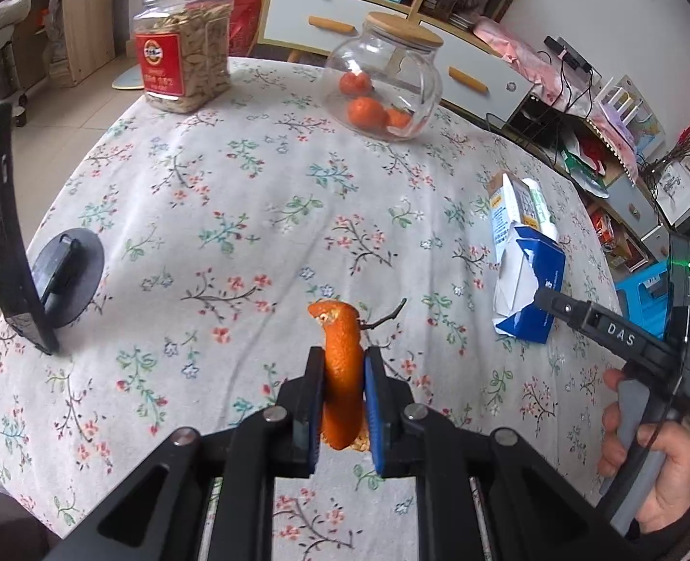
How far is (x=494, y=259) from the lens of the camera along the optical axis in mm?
269

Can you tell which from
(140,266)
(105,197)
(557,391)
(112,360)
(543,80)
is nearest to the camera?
(112,360)

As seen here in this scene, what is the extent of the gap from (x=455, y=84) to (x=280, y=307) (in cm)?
80.0

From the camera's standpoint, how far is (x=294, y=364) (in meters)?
0.170

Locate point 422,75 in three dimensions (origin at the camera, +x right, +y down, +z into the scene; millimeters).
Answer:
(68, -179, 208)

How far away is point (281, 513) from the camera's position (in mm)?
126

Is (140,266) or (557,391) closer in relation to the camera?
(140,266)

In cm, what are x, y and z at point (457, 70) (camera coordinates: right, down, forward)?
(30.0, -56.1, 60.6)

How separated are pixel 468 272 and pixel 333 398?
7.59 inches

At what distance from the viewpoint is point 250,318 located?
6.89 inches

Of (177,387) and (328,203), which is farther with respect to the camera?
(328,203)

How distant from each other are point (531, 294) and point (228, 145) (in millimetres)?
301

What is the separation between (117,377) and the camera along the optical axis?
0.132m

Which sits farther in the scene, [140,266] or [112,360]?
[140,266]

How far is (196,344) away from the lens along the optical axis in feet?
0.517

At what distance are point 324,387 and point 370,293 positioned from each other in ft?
0.385

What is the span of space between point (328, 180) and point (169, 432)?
0.733 ft

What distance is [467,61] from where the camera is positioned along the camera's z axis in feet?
1.891

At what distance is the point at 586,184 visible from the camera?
769 mm

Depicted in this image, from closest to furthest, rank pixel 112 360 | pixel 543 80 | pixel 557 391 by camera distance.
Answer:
1. pixel 112 360
2. pixel 557 391
3. pixel 543 80

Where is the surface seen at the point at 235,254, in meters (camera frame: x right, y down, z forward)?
(-0.074, -0.018, 0.191)

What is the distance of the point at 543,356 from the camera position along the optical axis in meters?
0.234

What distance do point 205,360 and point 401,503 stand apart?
0.491 ft
